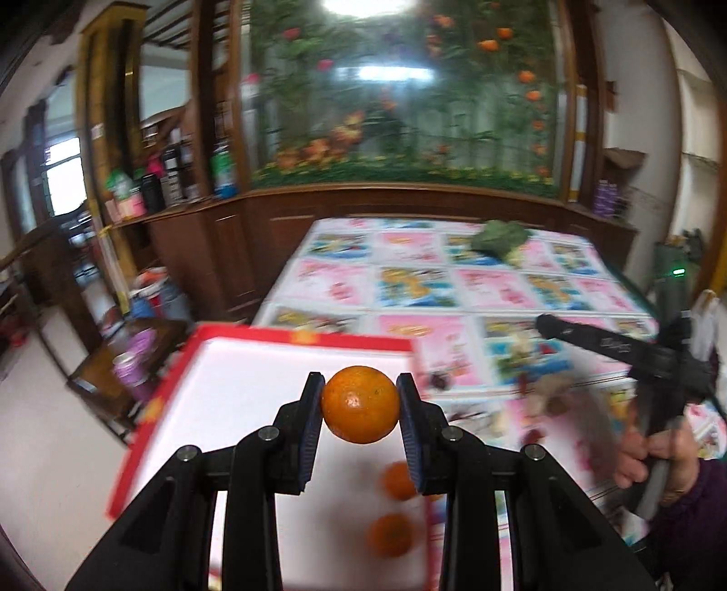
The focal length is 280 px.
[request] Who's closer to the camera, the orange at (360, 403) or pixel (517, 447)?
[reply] the orange at (360, 403)
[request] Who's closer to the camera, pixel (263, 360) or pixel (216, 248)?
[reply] pixel (263, 360)
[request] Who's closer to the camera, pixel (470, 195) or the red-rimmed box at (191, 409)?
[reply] the red-rimmed box at (191, 409)
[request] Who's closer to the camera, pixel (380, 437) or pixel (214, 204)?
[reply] pixel (380, 437)
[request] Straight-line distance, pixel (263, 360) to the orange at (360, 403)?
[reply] roughly 23.7 cm
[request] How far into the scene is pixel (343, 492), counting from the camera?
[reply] roughly 18.7 cm
